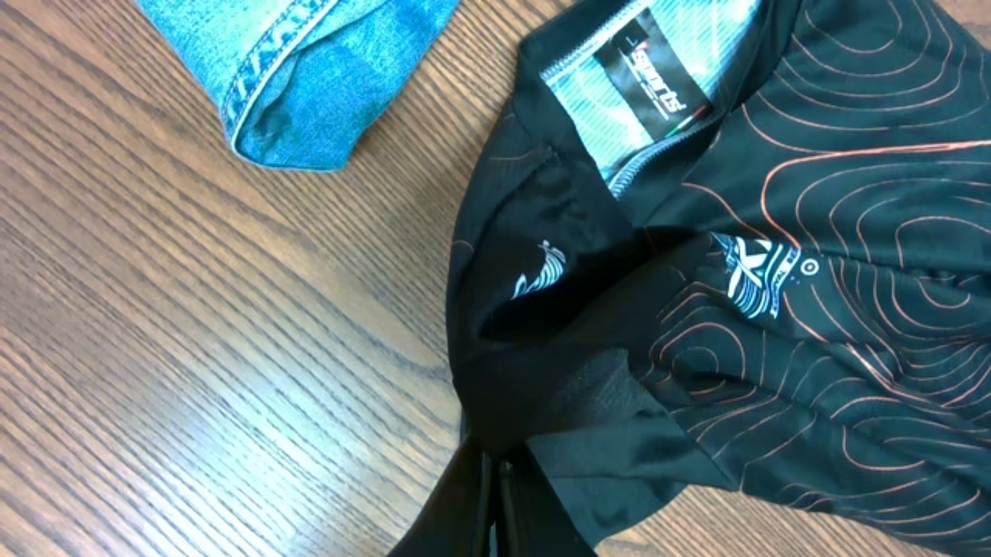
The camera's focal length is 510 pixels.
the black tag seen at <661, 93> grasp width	0.028 meters
